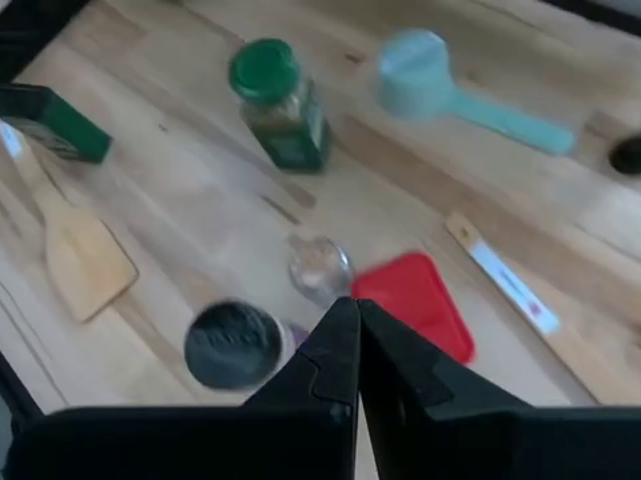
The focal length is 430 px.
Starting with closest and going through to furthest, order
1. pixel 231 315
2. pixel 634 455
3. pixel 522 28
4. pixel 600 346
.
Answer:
pixel 634 455
pixel 231 315
pixel 600 346
pixel 522 28

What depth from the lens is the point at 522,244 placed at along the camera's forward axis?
0.984 feet

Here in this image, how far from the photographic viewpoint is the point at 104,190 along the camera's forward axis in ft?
1.327

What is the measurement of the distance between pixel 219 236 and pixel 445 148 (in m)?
0.194

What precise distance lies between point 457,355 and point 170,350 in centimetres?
22.5

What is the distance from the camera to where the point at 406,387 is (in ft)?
0.211

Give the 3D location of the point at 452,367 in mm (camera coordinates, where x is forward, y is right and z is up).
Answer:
(69, 21, -20)

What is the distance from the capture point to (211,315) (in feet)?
0.705

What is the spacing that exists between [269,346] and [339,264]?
7.8 cm

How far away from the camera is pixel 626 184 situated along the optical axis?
297 mm

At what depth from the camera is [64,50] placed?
1.587ft

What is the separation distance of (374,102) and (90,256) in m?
0.283

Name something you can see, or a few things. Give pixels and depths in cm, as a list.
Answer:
- red paprika tin (417,300): 22.5 cm
- dark-lidded jar (231,343): 20.9 cm
- green-lidded jar (279,87): 26.7 cm
- tiny pale jar (318,267): 26.7 cm

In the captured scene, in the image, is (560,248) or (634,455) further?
(560,248)

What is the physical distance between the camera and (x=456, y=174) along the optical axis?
32.8 centimetres

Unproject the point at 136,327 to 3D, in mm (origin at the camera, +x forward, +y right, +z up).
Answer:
(350, -150, -71)

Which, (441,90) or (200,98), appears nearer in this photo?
(441,90)

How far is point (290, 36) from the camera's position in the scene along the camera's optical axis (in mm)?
411
